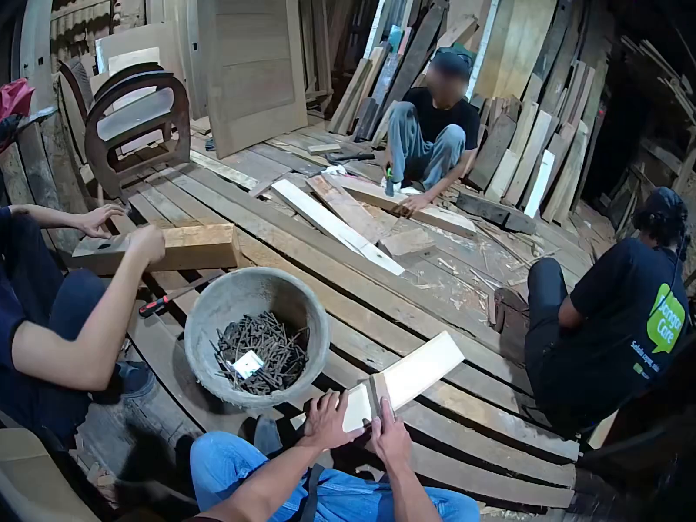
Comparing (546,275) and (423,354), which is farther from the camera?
(546,275)

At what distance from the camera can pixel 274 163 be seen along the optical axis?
1379mm

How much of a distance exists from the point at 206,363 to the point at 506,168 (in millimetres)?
1800

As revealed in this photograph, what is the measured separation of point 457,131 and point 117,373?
5.028 ft

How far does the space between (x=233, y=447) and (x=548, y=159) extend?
2054mm

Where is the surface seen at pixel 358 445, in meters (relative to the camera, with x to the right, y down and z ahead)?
(0.032, 0.494, 0.593)

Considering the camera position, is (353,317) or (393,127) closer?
(353,317)

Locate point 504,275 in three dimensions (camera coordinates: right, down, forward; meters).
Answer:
(0.732, 0.067, 1.097)

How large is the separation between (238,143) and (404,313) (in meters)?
1.30

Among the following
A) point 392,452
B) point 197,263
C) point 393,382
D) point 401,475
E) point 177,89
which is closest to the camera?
point 401,475

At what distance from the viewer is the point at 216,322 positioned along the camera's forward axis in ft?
1.81

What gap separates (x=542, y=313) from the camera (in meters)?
0.69

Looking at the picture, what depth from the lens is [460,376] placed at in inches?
25.85

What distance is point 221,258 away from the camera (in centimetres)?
72.9

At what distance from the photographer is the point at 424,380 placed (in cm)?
63.6

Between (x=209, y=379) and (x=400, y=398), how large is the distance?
17.76 inches

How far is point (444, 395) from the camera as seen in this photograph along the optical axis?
62.2cm

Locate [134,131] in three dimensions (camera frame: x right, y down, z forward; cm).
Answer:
(-102.7, -62.8, 86.9)

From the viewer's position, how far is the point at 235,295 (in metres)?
0.56

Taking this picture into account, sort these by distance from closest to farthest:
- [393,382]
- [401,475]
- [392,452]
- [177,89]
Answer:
[401,475] < [392,452] < [393,382] < [177,89]

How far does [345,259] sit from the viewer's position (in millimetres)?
877

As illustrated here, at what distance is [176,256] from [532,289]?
3.895 ft

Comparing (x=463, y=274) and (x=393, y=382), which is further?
(x=463, y=274)
